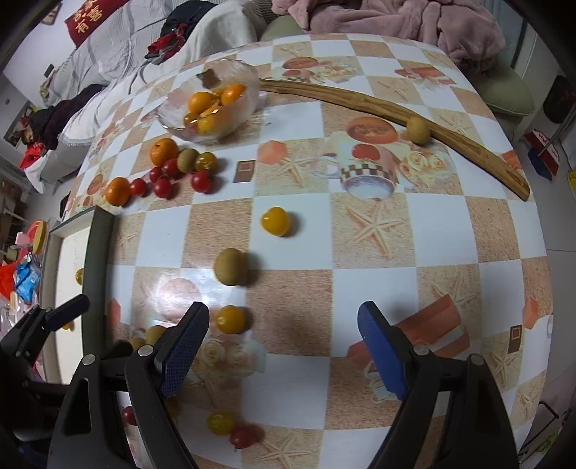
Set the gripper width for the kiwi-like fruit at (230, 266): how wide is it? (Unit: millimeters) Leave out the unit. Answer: 27
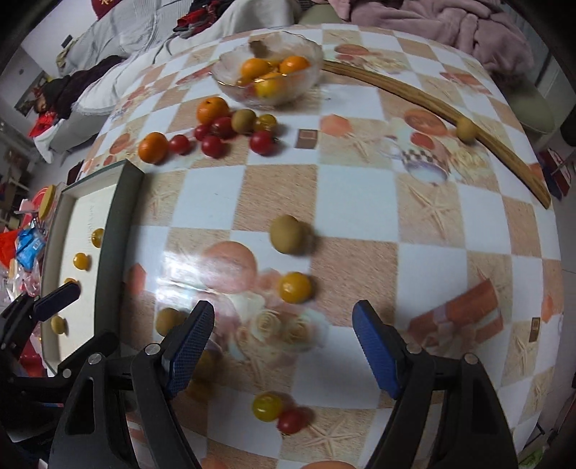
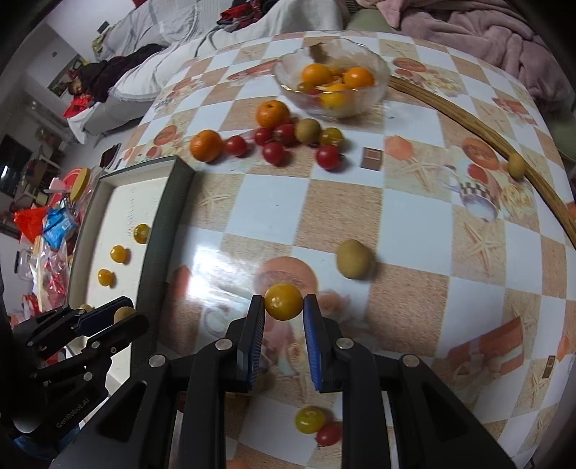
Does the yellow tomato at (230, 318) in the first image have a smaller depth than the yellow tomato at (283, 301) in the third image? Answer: no
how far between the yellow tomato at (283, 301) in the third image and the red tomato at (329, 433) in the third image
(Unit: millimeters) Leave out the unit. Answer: 112
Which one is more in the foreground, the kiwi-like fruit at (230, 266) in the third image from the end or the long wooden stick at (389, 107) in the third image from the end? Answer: kiwi-like fruit
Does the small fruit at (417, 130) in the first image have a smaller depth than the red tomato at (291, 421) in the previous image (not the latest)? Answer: no
